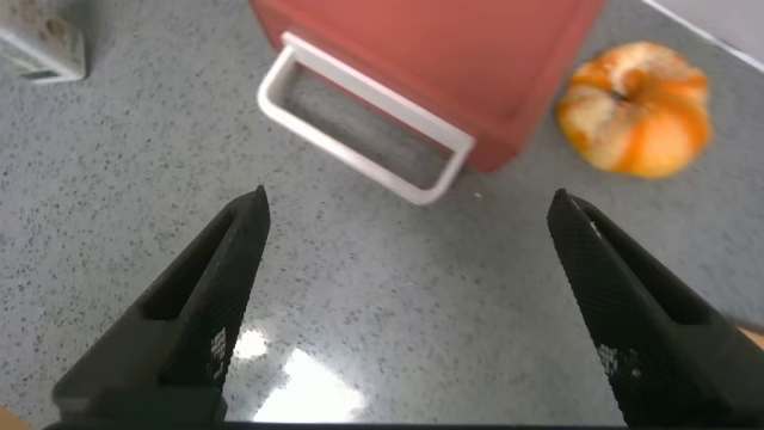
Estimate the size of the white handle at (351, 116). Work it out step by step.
Physical size ≈ 14.9 cm
Edge pixels: (270, 69), (453, 176)
Apparent size = √((453 − 270)² + (176 − 69)²) = 212 px
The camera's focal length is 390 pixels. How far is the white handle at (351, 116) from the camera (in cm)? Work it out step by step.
Distance from the camera = focal length × physical size ÷ apparent size = 390 × 14.9 ÷ 212 = 27.4 cm
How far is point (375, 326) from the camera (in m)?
0.298
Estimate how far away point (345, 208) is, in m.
0.307
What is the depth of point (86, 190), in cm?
30.6
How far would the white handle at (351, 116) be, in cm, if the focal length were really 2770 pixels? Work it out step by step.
Distance from the camera = focal length × physical size ÷ apparent size = 2770 × 14.9 ÷ 212 = 194.7 cm
